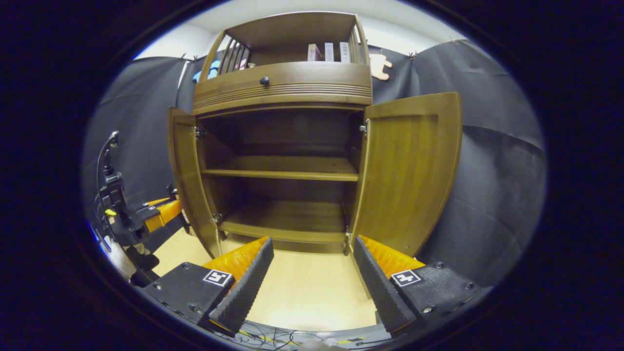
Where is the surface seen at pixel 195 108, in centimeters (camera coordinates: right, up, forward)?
(-39.3, 26.7, 36.2)

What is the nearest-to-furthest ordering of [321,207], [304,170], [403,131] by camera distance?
[403,131], [304,170], [321,207]

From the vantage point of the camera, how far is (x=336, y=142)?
2.445 feet

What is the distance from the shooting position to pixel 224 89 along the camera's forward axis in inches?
13.71

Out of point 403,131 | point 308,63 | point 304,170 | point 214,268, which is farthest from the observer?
point 304,170

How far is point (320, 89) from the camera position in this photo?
14.09 inches

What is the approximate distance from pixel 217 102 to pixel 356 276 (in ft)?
2.755

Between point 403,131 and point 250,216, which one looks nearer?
point 403,131

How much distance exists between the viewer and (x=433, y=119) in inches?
5.96

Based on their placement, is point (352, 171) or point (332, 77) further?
point (352, 171)

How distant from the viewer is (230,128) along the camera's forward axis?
631 millimetres

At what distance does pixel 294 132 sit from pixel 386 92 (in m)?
0.785

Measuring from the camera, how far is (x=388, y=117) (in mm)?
278

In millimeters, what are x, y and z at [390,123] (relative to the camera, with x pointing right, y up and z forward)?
(160, 130, 277)

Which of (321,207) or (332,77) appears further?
(321,207)

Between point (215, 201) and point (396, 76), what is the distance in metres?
1.487

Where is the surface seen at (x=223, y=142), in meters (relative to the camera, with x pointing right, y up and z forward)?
(-0.393, 0.183, 0.594)

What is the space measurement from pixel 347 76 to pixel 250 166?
0.469 m

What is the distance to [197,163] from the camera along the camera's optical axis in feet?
1.406

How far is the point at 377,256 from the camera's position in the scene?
0.104 m

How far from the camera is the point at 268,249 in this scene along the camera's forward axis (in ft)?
0.429

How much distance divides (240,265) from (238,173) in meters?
0.434

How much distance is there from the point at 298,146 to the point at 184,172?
0.533 meters
